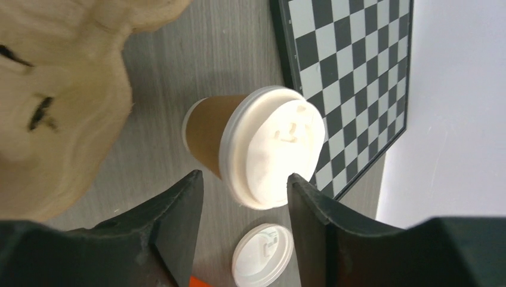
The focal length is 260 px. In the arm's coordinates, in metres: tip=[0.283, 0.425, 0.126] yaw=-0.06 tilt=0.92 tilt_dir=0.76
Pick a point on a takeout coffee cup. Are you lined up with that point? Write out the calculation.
Takeout coffee cup: at (263, 146)
Spot straight below the gripper: (226, 170)
Gap right in the picture ~ 0.021 m
Gap up in the picture ~ 0.013 m
Picture right, in the arm's axes = (cos(yaw), sin(yaw)) = (cos(-0.06), sin(-0.06)) = (0.998, -0.060)
Picture up, in the arm's axes = (-sin(yaw), cos(yaw)) = (0.060, 0.998)
Move = gap right * picture right + gap up * picture up = 0.021 * (0.998, -0.060) + 0.013 * (0.060, 0.998) = (0.022, 0.012) m
Goal = tip + move = (0.283, 0.425) + (0.022, 0.012) = (0.305, 0.437) m
Distance to move = sqrt(0.022**2 + 0.012**2) = 0.025 m
Lined up (within 0.02 m)? 0.025 >= 0.02, so no
